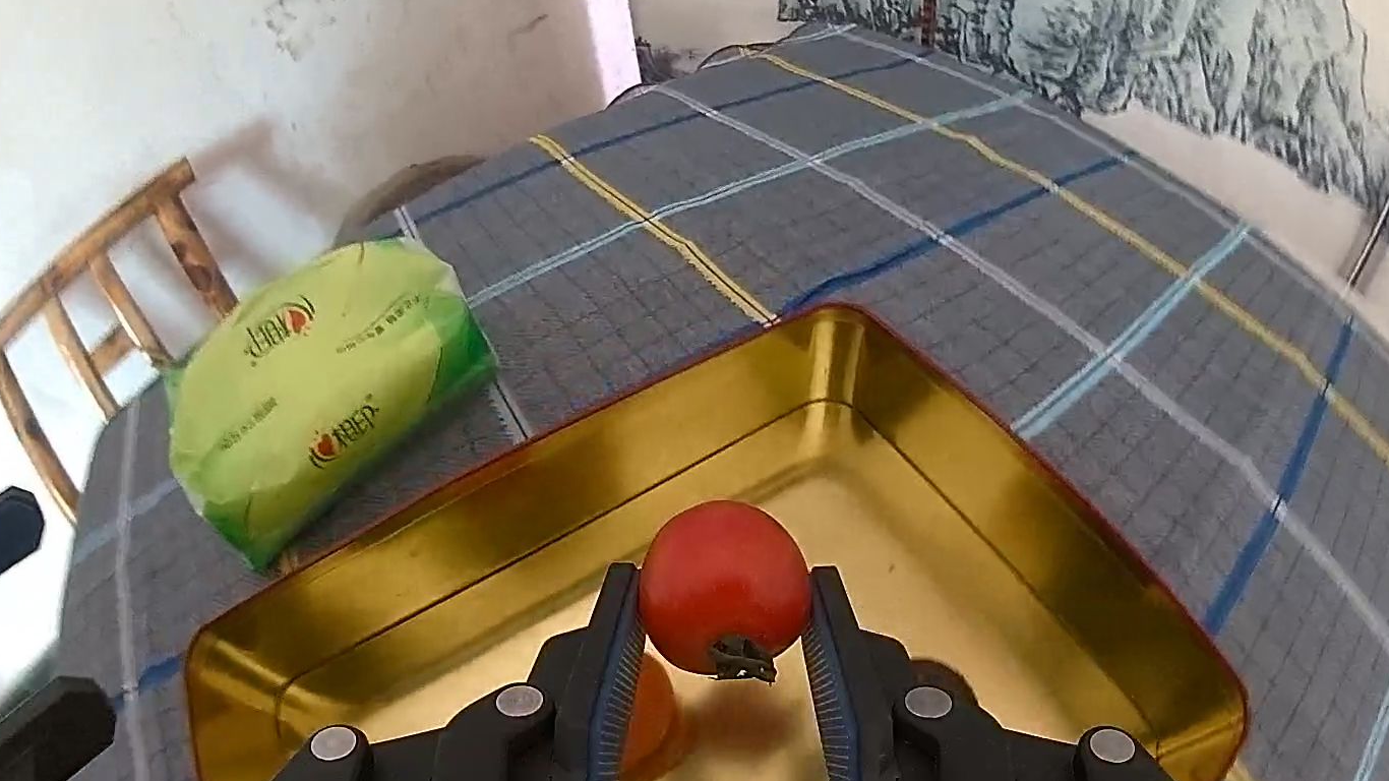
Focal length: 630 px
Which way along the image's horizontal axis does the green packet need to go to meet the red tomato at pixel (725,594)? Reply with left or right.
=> Right
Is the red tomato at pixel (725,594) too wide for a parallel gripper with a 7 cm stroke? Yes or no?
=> No
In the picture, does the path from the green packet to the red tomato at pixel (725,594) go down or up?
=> Down
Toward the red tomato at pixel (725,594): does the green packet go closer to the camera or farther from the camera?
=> Closer
